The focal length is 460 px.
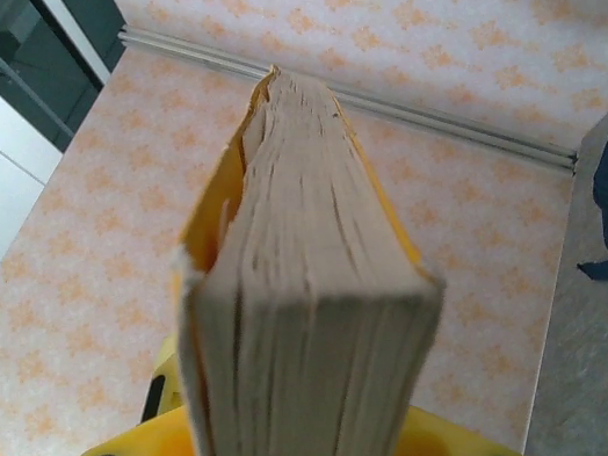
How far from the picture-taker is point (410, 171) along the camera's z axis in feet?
2.864

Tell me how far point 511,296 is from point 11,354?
879 millimetres

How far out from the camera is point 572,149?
0.839 meters

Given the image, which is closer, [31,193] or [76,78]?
[31,193]

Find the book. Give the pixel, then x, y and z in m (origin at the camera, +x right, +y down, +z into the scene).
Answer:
(298,309), at (-0.001, 0.008, 0.045)

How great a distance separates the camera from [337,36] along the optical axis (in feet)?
2.625

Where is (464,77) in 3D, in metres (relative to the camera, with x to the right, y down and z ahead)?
(0.277, -0.260, 0.782)

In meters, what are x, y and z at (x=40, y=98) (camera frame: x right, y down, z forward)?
(-1.451, -0.714, 2.480)

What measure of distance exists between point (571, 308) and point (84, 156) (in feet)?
2.945

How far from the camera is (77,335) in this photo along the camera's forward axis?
788 millimetres

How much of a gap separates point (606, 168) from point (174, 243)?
0.670 meters

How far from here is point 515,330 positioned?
76.4 centimetres

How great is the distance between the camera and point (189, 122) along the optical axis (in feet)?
3.037

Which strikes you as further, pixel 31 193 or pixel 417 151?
pixel 31 193

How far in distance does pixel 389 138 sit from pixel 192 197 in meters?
0.402

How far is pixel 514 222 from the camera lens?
83.0 centimetres

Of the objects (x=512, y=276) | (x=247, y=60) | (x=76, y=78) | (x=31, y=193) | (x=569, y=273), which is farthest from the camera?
(x=76, y=78)

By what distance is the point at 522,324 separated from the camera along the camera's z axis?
2.514 ft
